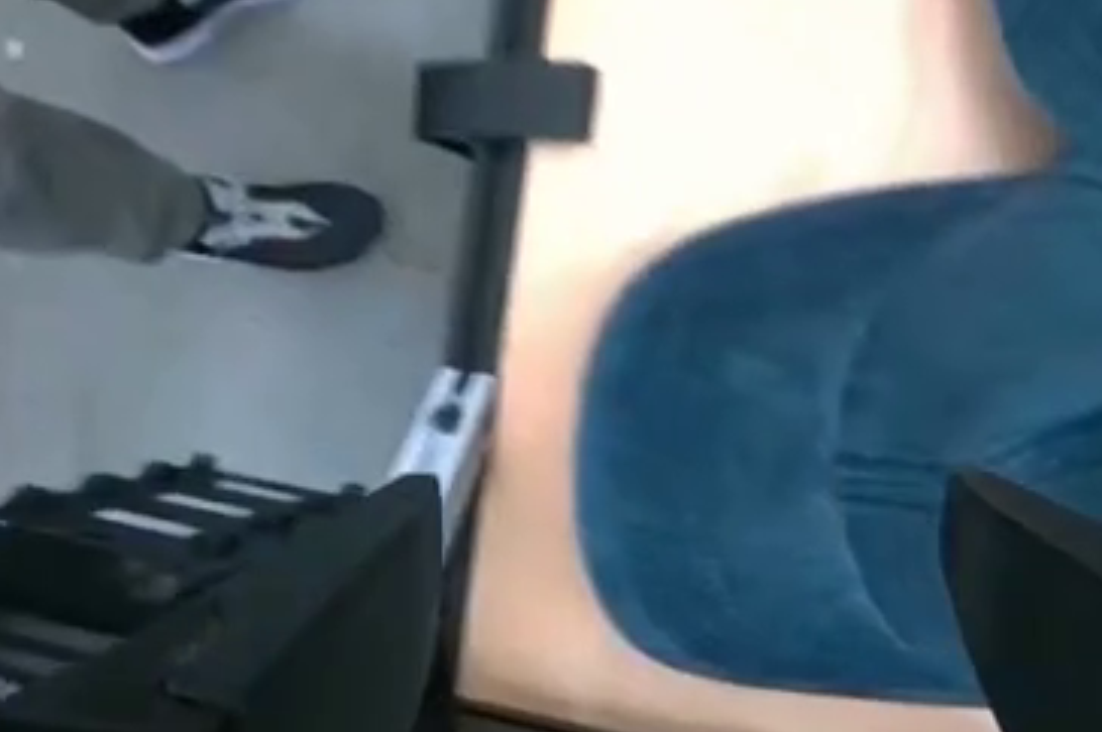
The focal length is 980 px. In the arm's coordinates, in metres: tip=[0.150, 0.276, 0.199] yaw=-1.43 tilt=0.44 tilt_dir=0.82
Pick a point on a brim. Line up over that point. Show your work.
Brim: pixel (867, 349)
Spot straight below the gripper: (801, 401)
Gap right in the image: about 0.017 m
Gap up in the image: about 0.014 m
Image right, in the arm's axes = (cos(yaw), sin(yaw)) = (cos(-1.43), sin(-1.43)) = (0.140, -0.990)
Image up, in the arm's axes = (-sin(yaw), cos(yaw)) = (0.990, 0.140)
Move = gap right * image right + gap up * image up = 0.017 * (0.140, -0.990) + 0.014 * (0.990, 0.140) = (0.016, -0.015) m
New position = tip + move = (0.150, 0.276) + (0.016, -0.015) = (0.166, 0.261) m
Length of the move = sqrt(0.016^2 + (-0.015)^2) = 0.022 m
Lined up before moving (within 0.02 m)? 0.022 >= 0.02, so no
